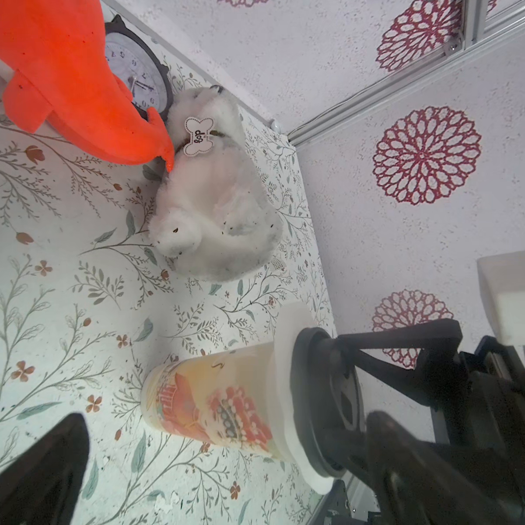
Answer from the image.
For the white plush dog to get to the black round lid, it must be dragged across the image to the right.
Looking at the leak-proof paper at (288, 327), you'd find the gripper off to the left in this shot.
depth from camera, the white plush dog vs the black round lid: farther
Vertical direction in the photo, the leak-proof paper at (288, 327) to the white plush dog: up.
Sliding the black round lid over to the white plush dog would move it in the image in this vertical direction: up.
